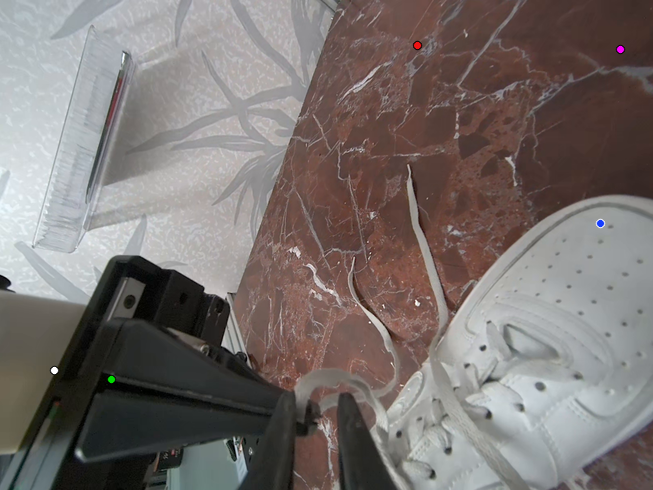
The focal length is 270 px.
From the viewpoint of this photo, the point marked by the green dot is 10.0 centimetres away.
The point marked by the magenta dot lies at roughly 19.5 centimetres from the camera.
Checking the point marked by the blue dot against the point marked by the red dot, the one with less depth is the point marked by the blue dot.
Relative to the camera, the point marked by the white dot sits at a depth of 10.7 centimetres.
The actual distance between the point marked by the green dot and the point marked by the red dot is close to 43.5 centimetres.
